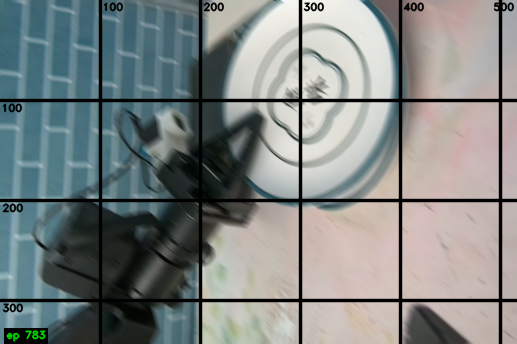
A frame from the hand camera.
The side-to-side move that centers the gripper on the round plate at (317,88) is 6.3 centimeters right.
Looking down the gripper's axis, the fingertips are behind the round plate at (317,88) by 20.2 centimeters.
